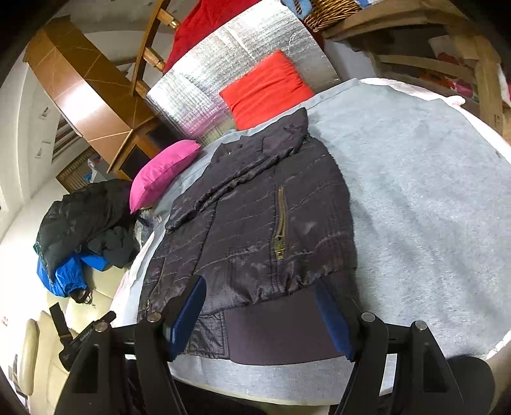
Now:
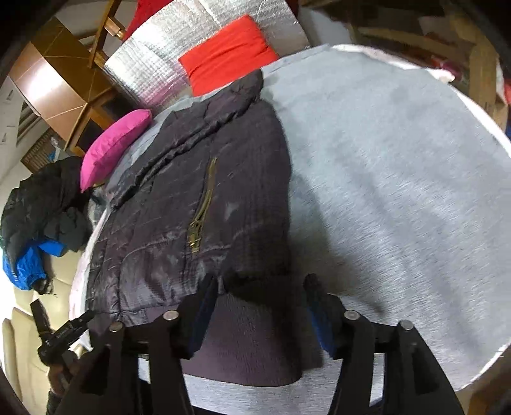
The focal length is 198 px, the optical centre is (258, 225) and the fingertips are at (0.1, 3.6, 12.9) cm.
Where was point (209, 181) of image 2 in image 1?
[280, 206]
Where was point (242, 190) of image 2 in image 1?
[317, 213]
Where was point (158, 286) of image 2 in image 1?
[244, 288]
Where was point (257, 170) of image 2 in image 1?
[326, 198]
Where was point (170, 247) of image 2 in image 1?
[253, 257]
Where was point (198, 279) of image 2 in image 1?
[287, 279]
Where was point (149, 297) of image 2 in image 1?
[233, 299]
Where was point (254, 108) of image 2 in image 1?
[309, 145]
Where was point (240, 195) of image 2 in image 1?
[315, 216]
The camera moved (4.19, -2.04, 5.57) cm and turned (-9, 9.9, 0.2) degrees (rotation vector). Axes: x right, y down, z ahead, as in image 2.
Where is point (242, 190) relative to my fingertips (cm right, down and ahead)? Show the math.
Same point in image 1: (317, 213)
Lens distortion: small
Without the rotation = (317, 213) rotated by (9, -9.9, -0.2) degrees = (282, 182)
Disparity in x = 282 - 242 = 40 px
Pixels from centre = 282 - 258 = 24 px
Depth = (focal length * move right - pixels from centre * move ahead) / disparity = (198 * 4.19 - 24 * 5.57) / 40 = (829.62 - 133.68) / 40 = 695.94 / 40 = 17.4 cm
Right of the camera ~ -1.5 cm
Down from the camera ~ -3.2 cm
Offset = (right, down, depth) - fingertips = (-1.5, -3.2, 17.4) - (0.1, 3.6, 12.9) = (-1.6, -6.8, 4.5) cm
Is that point where the fingertips would close? no
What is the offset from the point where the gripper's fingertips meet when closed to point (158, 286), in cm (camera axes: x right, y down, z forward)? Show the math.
Same point in image 1: (244, 288)
Lens distortion: too large to triangulate
Depth ~ 16.6 cm
Right of the camera ~ -9.6 cm
Down from the camera ~ 5.8 cm
Offset = (right, down, depth) - fingertips = (-9.6, 5.8, 16.6) - (0.1, 3.6, 12.9) = (-9.7, 2.2, 3.7) cm
Is that point where the fingertips would close? no
